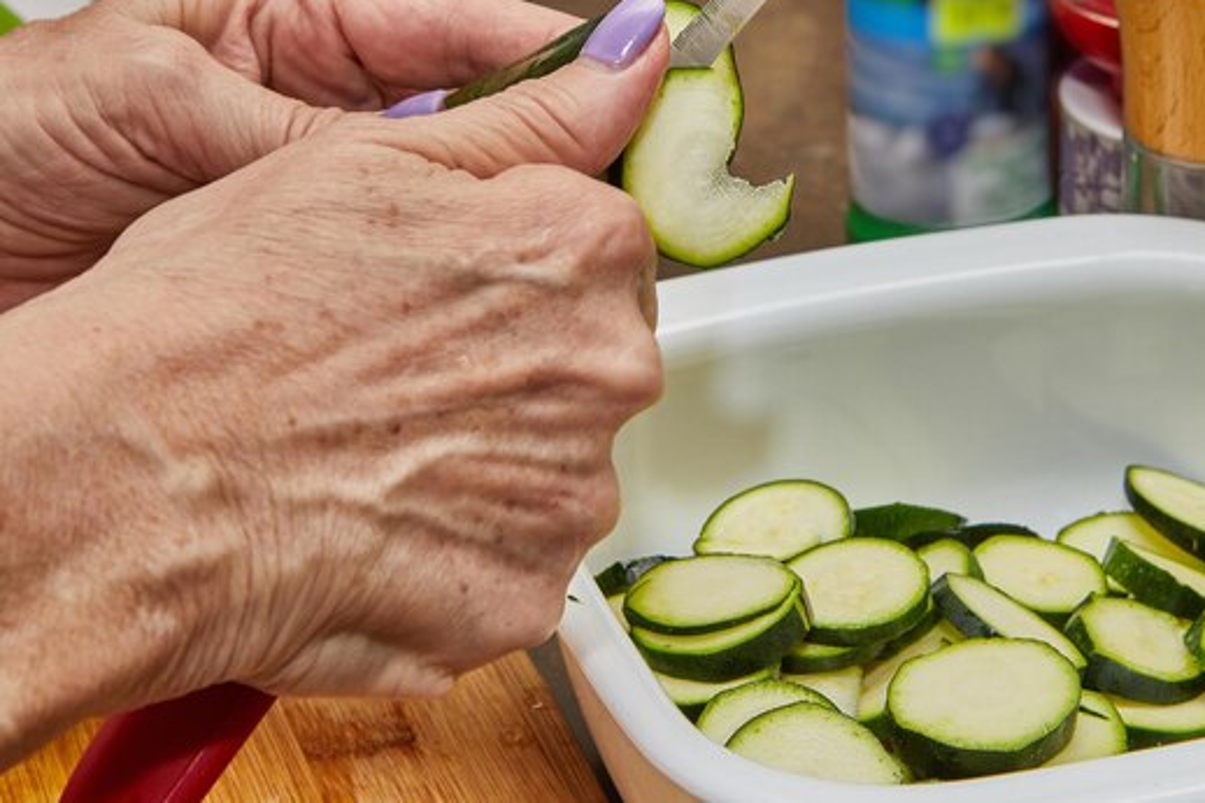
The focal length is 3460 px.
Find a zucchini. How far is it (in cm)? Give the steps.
Pixel: (699, 166)
Edge pixels: (671, 1), (717, 264)
Apparent span = √((717 - 671)² + (264 - 1)²) = 267 px
Real span ≈ 6.4 cm
Depth = focal length · real span / apparent span = 3460 · 6.4 / 267 = 82.9 cm
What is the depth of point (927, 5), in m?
1.085
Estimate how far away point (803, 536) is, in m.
0.973
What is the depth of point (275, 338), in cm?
72.9
